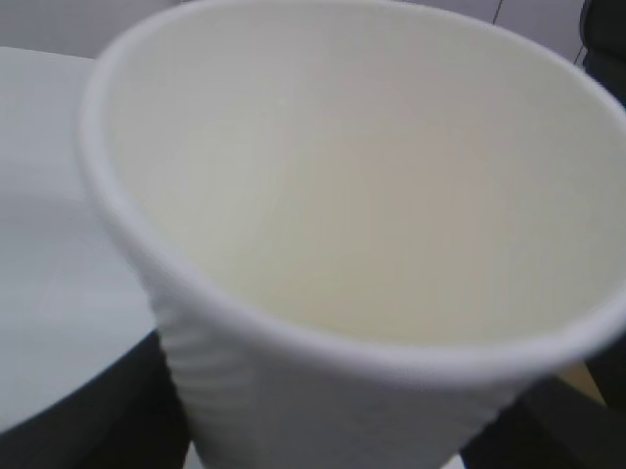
What's the range from the camera to the spot at (127, 293)?
[A] 16.2 centimetres [B] 24.4 centimetres [C] 54.9 centimetres [D] 36.6 centimetres
Answer: B
What depth does the camera see the spot at (22, 171) at?
[A] 30.8 centimetres [B] 17.7 centimetres
Answer: A
Tell me which of the spot at (111, 268) and the spot at (7, 316) is more distant from the lens.
[A] the spot at (111, 268) [B] the spot at (7, 316)
Answer: A
Not the pixel distance, the real one: how far is the spot at (7, 316) from the spot at (56, 92)?
[A] 62.4 centimetres [B] 24.5 centimetres [C] 15.4 centimetres [D] 39.1 centimetres
Answer: B
What's the depth to the spot at (10, 218)?
[A] 53.8 centimetres [B] 210.0 centimetres [C] 106.3 centimetres [D] 27.2 centimetres
Answer: D
how far away is the spot at (127, 293) from the spot at (22, 171)
[A] 102.3 centimetres [B] 25.9 centimetres [C] 13.0 centimetres [D] 51.5 centimetres
Answer: C
Give an estimate of the distance between the spot at (97, 296) and the spot at (111, 268).
[A] 2.1 centimetres [B] 4.1 centimetres
Answer: A
